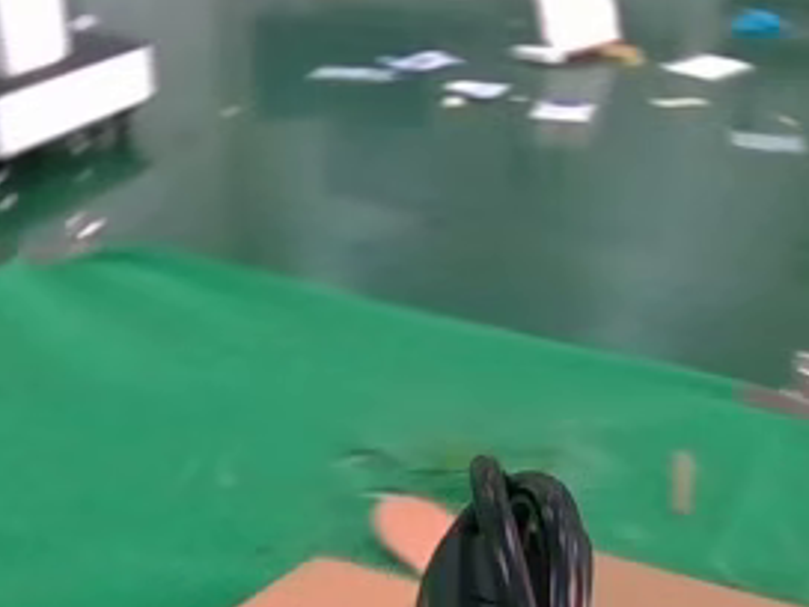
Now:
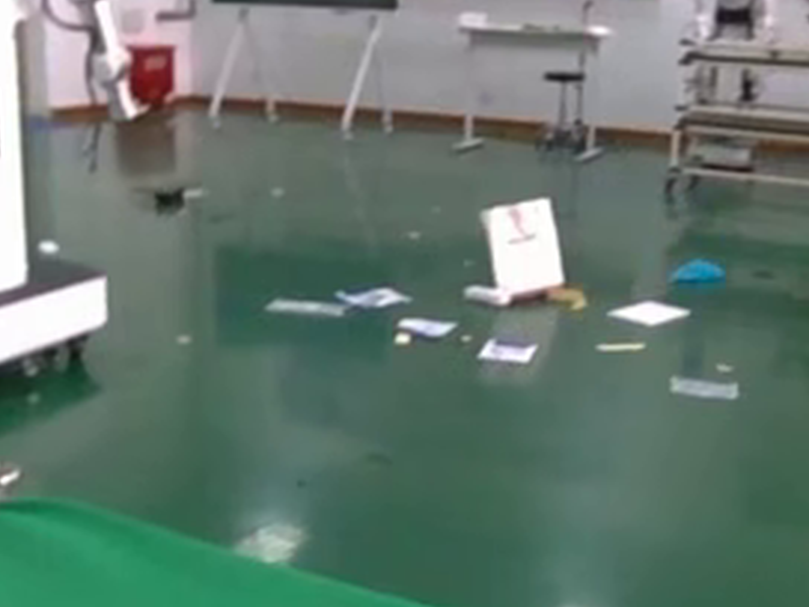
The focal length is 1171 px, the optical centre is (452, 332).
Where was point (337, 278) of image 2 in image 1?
[380, 42]
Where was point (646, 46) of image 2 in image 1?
out of view
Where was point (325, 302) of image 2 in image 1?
[370, 67]
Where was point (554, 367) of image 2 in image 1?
[610, 125]
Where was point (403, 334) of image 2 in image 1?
[453, 97]
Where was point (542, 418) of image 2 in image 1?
[601, 177]
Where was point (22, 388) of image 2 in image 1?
[72, 166]
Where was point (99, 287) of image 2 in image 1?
[142, 57]
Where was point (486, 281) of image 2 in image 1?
[535, 39]
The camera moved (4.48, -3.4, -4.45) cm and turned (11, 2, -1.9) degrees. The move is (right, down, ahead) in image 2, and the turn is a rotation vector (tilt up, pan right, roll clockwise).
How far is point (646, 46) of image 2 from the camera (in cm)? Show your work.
Same point in image 1: out of view, so can't triangulate
Estimated depth ≈ 738.5 cm
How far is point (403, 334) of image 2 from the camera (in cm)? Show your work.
Same point in image 1: (453, 97)
Lens distortion: small
With the camera's turn undone = (453, 97) rotated by (-11, -2, 1.9) degrees = (416, 324)
Parallax in x = 416 - 403 = 13 px
Pixels from centre = 416 - 452 = -36 px
Depth = (focal length * move right - pixels from centre * move ahead) / parallax = (1171 * 4.48 - (-36) * (-4.45)) / 13 = (5246.08 - 160.2) / 13 = 5085.88 / 13 = 391.2 cm
